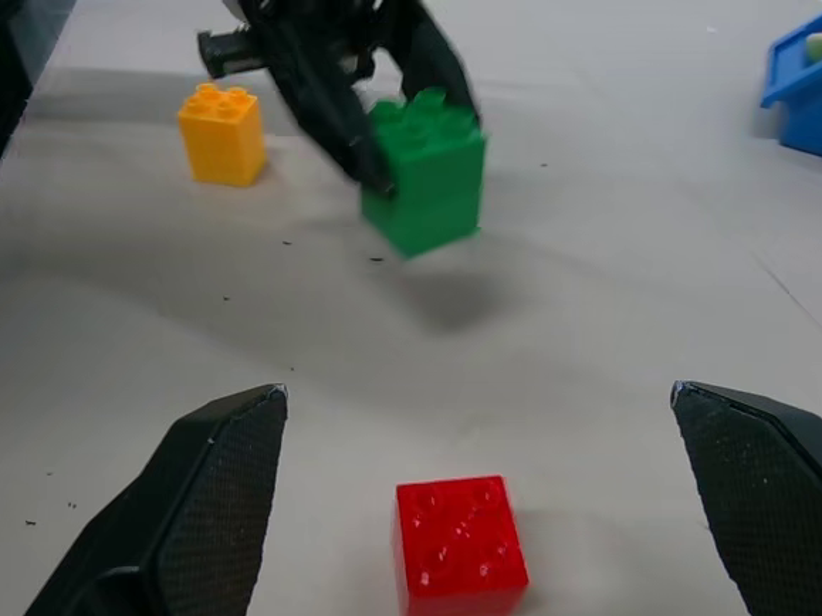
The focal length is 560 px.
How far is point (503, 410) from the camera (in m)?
0.206
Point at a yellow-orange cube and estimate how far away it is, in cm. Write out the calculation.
Location: (217, 121)
Edge pixels: (183, 140), (261, 130)
Size in pixels = sqrt((261 - 183)^2 + (140 - 130)^2) = 79 px
Actual size ≈ 3.8 cm
Distance = focal length * actual size / size in pixels = 560 * 3.8 / 79 = 26.9 cm
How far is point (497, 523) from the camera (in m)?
0.145
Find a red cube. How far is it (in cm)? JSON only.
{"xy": [457, 554], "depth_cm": 13.9}
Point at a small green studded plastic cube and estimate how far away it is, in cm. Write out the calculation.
Location: (432, 141)
Edge pixels: (415, 254), (432, 90)
Size in pixels = sqrt((432 - 415)^2 + (254 - 90)^2) = 165 px
Actual size ≈ 5.8 cm
Distance = focal length * actual size / size in pixels = 560 * 5.8 / 165 = 19.7 cm
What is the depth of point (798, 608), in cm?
6.9
